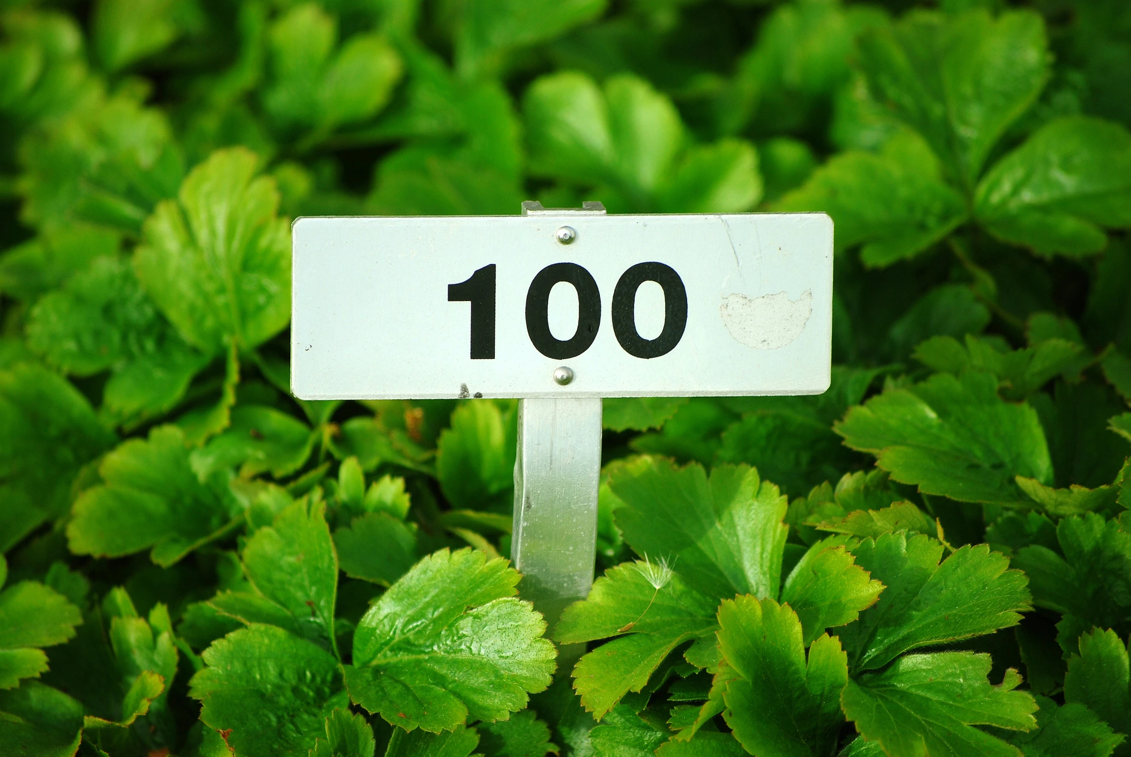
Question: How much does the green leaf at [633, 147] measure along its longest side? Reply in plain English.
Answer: 5.8 cm end to end.

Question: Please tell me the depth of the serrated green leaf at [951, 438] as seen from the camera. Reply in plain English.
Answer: Somewhere near 20.6 cm.

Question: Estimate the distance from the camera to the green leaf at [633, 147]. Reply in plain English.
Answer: Around 29.4 cm.

